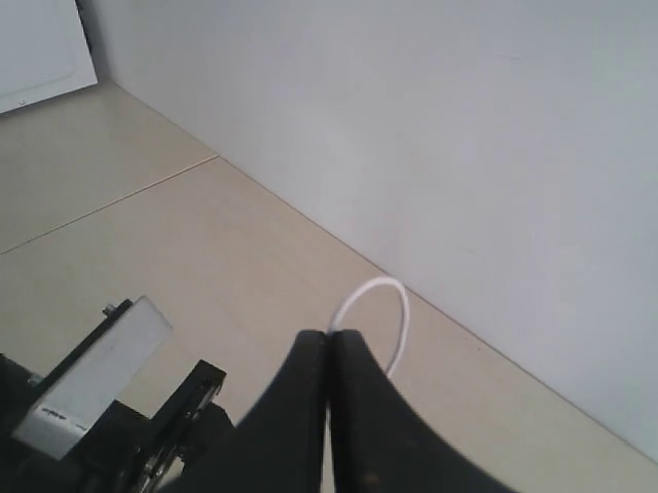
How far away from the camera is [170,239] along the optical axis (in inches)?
30.95

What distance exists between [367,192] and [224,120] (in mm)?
330

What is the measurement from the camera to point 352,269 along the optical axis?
746 millimetres

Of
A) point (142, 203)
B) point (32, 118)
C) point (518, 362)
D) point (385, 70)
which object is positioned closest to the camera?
point (385, 70)

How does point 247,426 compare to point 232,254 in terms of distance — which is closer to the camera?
point 247,426

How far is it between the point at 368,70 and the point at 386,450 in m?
0.555

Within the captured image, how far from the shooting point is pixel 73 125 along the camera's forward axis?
1.021 meters

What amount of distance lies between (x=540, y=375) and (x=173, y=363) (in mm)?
445

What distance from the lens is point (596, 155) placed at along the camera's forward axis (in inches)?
17.29

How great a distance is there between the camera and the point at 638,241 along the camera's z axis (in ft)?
1.470

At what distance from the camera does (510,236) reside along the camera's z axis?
1.795 ft

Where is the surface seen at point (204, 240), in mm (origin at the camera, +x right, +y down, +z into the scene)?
(-191, 22, 786)

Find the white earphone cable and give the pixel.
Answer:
[404, 310]

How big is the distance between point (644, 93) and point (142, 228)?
684 millimetres

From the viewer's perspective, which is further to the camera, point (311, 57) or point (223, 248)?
point (223, 248)

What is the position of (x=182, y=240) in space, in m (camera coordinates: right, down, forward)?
(-0.224, 0.022, 0.785)

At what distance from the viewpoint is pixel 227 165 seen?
931 mm

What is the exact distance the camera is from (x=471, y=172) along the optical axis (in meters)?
0.544
